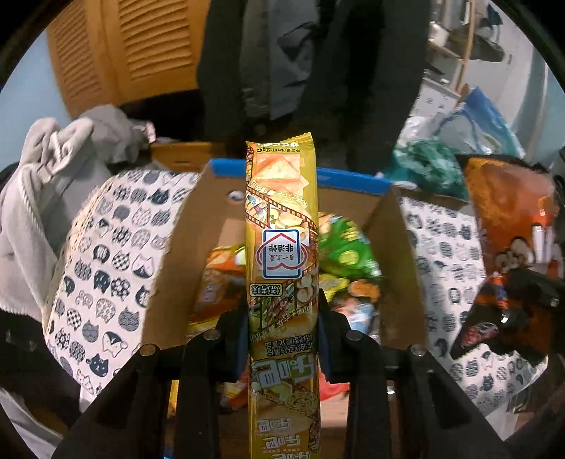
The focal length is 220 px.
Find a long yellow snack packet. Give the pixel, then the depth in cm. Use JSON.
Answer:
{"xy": [282, 226], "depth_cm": 10.4}

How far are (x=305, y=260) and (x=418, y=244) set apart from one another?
0.294 metres

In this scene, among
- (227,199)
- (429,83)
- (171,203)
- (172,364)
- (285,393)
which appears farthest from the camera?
(429,83)

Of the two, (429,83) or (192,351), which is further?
(429,83)

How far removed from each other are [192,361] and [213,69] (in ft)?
1.845

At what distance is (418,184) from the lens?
17.49 inches

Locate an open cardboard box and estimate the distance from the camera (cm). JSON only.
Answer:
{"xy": [183, 254], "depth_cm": 20.1}

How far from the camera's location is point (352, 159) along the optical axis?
0.450 metres

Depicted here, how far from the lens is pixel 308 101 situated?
0.466m

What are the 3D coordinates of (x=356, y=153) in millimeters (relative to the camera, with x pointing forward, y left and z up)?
(433, -166, 188)

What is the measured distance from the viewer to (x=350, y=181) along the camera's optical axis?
0.240 m

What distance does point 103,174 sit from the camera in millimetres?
341

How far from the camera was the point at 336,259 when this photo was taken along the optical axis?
0.720 ft

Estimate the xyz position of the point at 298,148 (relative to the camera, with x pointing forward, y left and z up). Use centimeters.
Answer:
(11.9, -1.0, 5.3)

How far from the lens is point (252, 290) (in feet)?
0.316

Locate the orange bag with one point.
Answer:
(508,226)

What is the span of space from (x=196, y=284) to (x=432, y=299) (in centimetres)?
32.8

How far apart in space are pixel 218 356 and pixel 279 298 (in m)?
0.038

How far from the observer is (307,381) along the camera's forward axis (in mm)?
87

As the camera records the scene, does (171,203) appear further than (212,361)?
Yes
